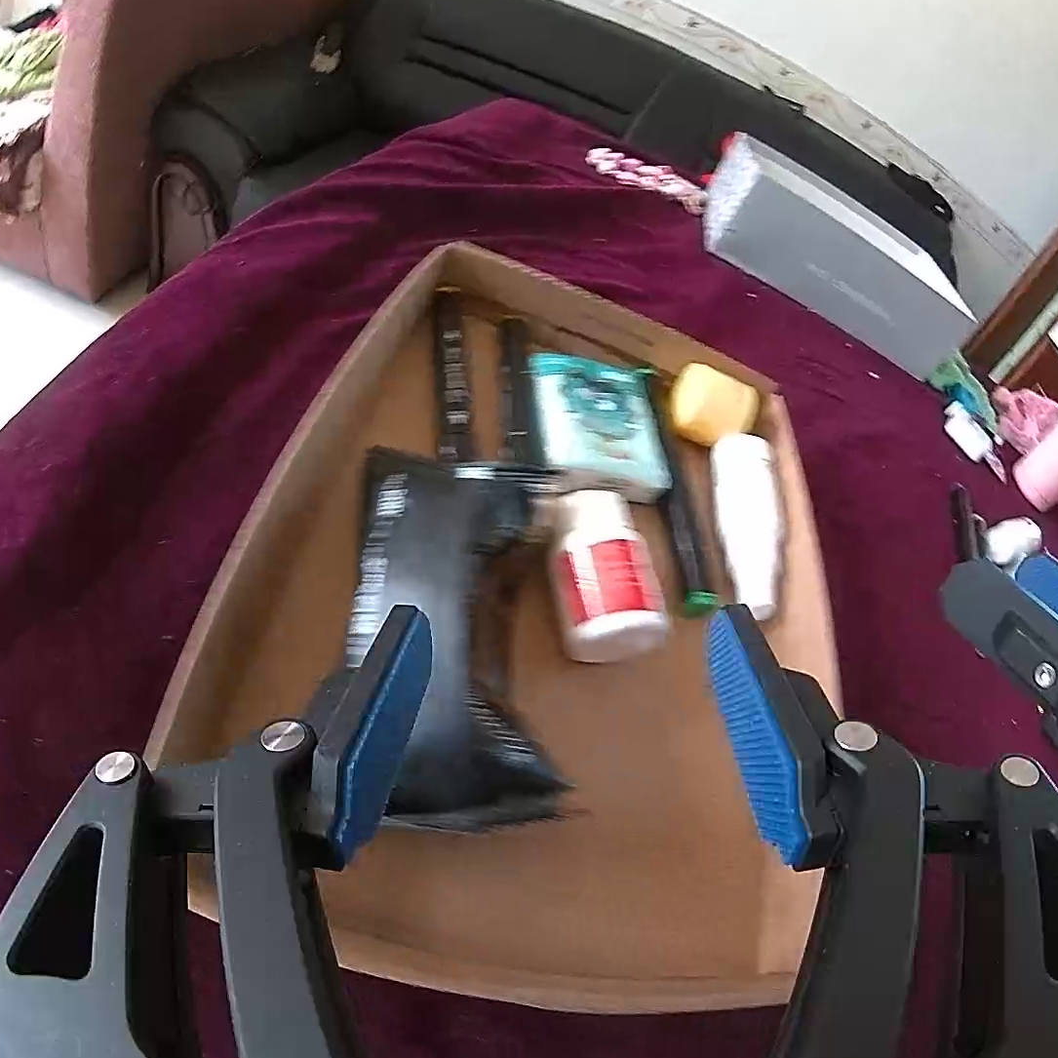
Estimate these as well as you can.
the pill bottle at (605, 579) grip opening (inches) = 1.3
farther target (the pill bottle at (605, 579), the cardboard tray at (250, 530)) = pill bottle
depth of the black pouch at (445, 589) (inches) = 6.1
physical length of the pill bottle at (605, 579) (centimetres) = 6.1
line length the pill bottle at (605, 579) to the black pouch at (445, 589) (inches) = 2.1
